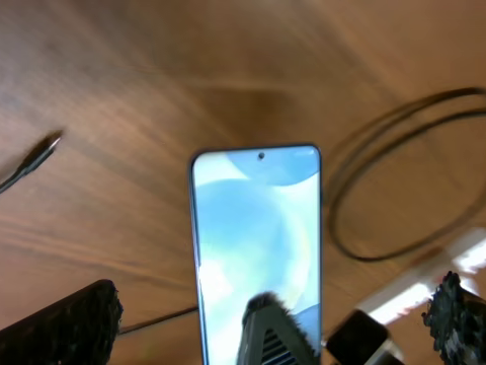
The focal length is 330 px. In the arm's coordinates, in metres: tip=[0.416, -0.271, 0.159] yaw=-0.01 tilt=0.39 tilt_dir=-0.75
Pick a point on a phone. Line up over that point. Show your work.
Phone: at (254, 184)
Spot straight below the gripper: (232, 151)
Offset right in the image ≈ 0.008 m
Offset up in the image ≈ -0.019 m
Image right, in the arm's axes = (cos(yaw), sin(yaw)) = (cos(-0.01), sin(-0.01)) = (1.000, -0.010)
Image up, in the arm's axes = (-sin(yaw), cos(yaw)) = (0.010, 1.000)
Move = offset right × image right + offset up × image up = 0.008 × (1.000, -0.010) + (-0.019) × (0.010, 1.000) = (0.008, -0.019) m
Target = tip + move = (0.416, -0.271) + (0.008, -0.019) = (0.424, -0.290) m
Distance to move = √(0.008² + (-0.019)²) = 0.021 m
Lined up to begin with (within 0.02 m)? 0.021 ≥ 0.02, so no
